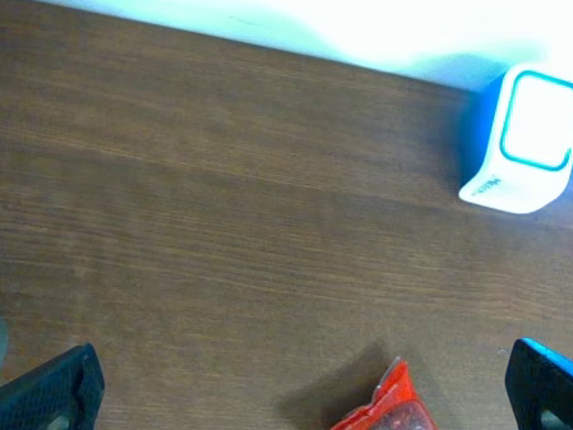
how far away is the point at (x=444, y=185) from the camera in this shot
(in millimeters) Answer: ~428 mm
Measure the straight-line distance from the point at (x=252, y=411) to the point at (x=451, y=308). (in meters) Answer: ~0.207 m
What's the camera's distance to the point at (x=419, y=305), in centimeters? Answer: ~38.8 cm
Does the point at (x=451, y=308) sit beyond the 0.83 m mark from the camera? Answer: no
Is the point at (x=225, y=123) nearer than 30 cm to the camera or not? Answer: no
